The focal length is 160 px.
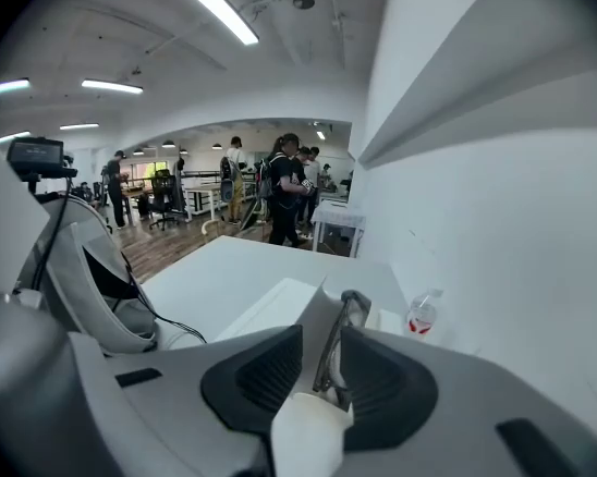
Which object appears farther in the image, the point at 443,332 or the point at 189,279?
the point at 189,279

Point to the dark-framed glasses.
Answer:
[338,337]

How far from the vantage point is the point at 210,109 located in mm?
2535

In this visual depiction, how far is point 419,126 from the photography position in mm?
571

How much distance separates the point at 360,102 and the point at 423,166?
268.7 cm

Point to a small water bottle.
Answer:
(424, 315)

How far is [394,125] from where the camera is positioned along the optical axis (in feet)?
2.261

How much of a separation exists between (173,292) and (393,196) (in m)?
1.287

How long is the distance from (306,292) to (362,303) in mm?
95

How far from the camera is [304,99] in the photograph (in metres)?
2.345

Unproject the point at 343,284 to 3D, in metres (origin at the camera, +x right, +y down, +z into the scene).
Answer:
(0.193, 0.200, 0.669)

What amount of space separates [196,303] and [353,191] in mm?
3063

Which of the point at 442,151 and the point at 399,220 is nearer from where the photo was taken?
the point at 442,151

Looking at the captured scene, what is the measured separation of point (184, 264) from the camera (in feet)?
2.338

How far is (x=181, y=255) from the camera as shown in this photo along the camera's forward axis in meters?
2.262

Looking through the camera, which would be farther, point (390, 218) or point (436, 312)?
point (390, 218)

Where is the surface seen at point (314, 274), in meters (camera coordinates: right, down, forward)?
(0.070, 0.166, 0.729)

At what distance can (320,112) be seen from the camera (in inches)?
94.77

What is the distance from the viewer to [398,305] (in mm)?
544
